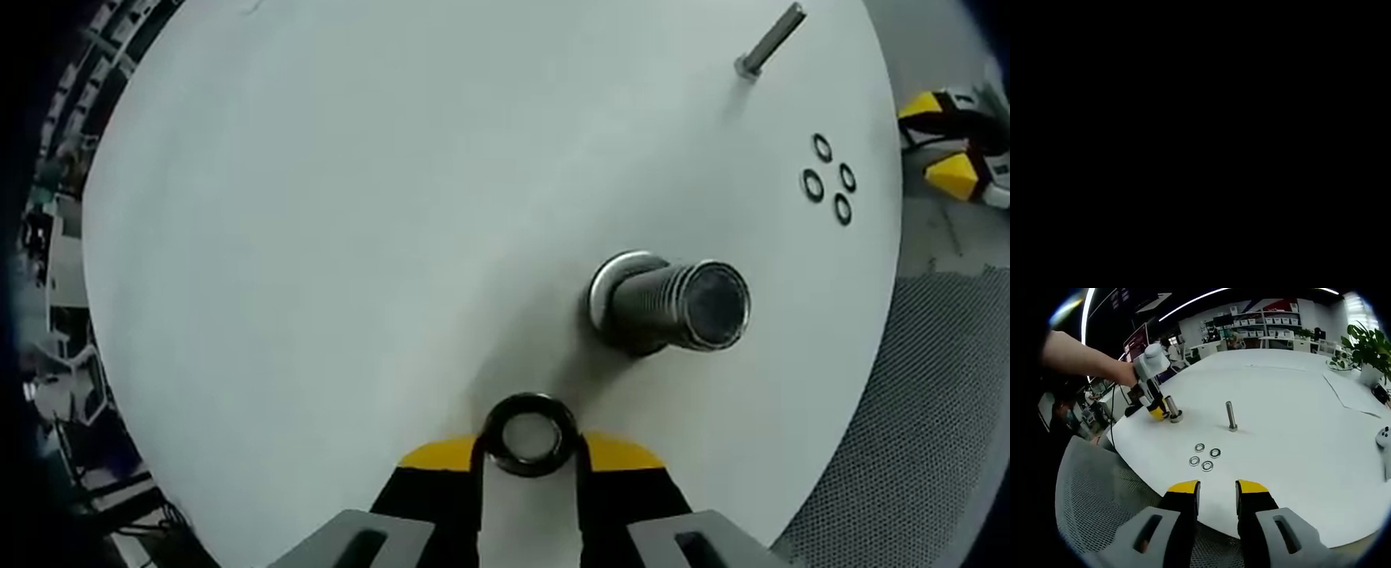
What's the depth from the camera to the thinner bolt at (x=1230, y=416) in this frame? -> 21.9cm
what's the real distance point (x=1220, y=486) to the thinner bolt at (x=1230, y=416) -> 12.0cm
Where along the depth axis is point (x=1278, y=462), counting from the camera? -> 16.3cm
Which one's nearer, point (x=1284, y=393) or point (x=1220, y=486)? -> point (x=1220, y=486)
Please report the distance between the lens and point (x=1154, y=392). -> 30.0cm
